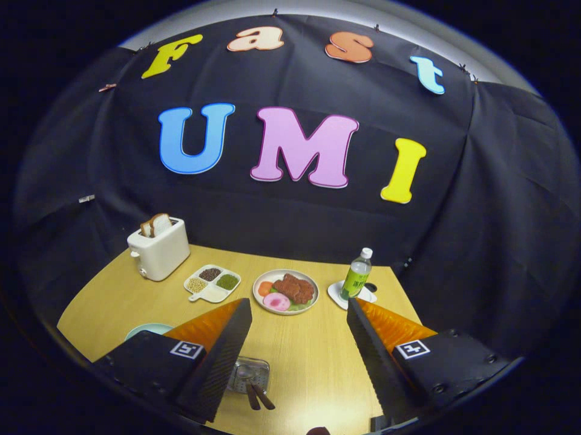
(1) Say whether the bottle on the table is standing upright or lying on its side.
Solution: Standing upright
(2) How far does the camera sit from the white toaster near x=159, y=249 in cm?
Solution: 52.2 centimeters.
(3) Which is the more distant of the pale blue plate near x=160, y=328 and the spot at x=446, y=340?
Solution: The pale blue plate near x=160, y=328.
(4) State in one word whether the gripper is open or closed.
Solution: Open
(5) How much distance separates the camera from the wooden table near x=310, y=362 in cm?
Solution: 32.8 centimeters.
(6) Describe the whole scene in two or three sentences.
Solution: A gripper with two black and orange fingers reaches over a light wooden table set with a white toaster holding bread, a divided dish of small foods, a plate of food and a bottle with a white cap. A metal container with utensils sits nearer the gripper. Behind the table hangs a dark cloth with large colourful letters spelling "Fast UMI".
(7) Estimate how far from the lens the spot at x=430, y=341 is. I need it in cm.
Solution: 5.7 centimeters.
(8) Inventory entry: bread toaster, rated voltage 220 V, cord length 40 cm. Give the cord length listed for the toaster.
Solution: 40 cm
